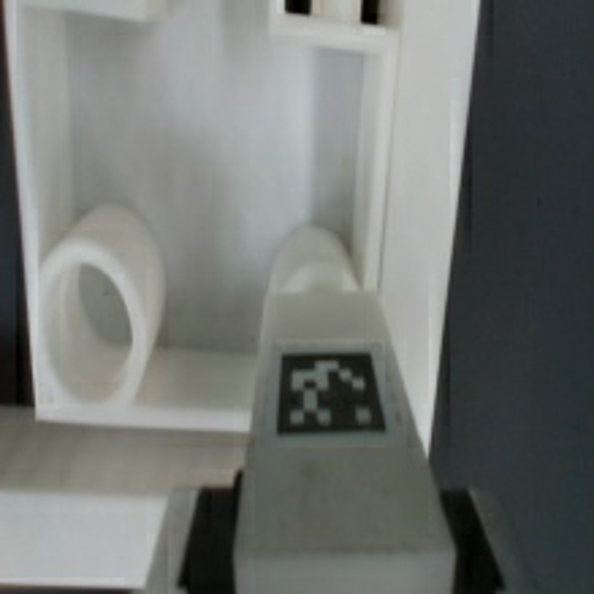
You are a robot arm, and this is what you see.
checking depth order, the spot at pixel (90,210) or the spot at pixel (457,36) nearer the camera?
The spot at pixel (457,36).
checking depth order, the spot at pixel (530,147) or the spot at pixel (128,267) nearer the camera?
The spot at pixel (128,267).
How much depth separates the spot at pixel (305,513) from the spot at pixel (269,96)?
7.3cm.
